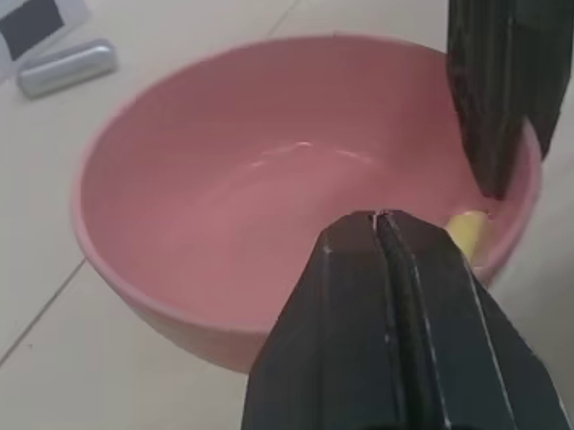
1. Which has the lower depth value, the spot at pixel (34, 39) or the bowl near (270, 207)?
bowl near (270, 207)
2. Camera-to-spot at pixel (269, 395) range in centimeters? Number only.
6.2
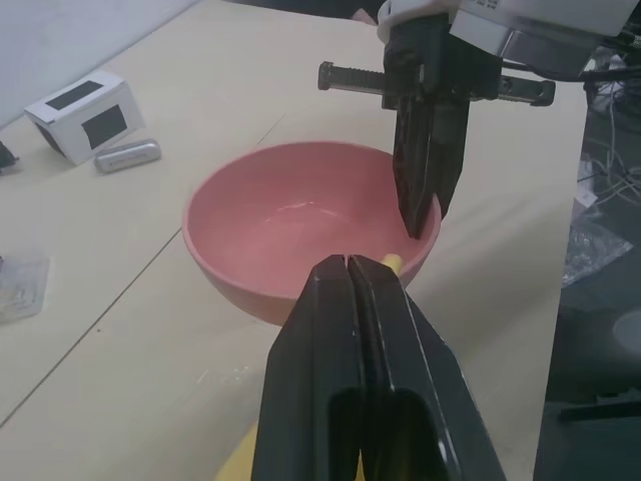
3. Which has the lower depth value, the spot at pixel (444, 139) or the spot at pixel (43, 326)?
spot at pixel (444, 139)
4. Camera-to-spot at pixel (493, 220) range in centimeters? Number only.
39.8
